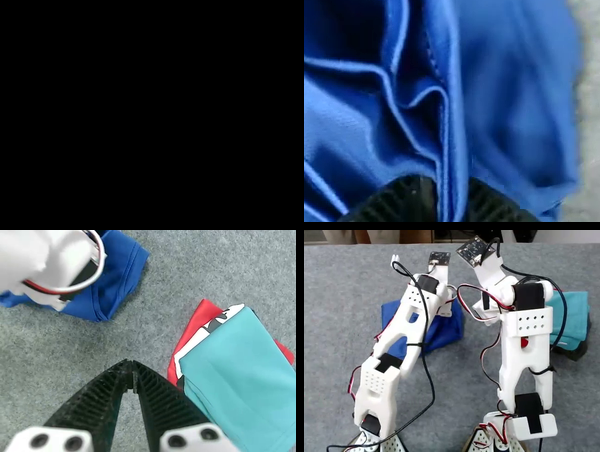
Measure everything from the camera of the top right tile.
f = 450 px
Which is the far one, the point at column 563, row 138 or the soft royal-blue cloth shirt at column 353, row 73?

The point at column 563, row 138 sits farther back.

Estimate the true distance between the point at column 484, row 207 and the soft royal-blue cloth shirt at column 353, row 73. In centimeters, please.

approx 6.1 cm

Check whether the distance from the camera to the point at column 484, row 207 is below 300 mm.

Yes

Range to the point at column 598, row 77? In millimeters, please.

It's 192 mm away.

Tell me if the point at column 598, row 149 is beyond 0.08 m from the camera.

Yes

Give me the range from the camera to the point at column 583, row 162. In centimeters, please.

Maybe 19.8 cm.

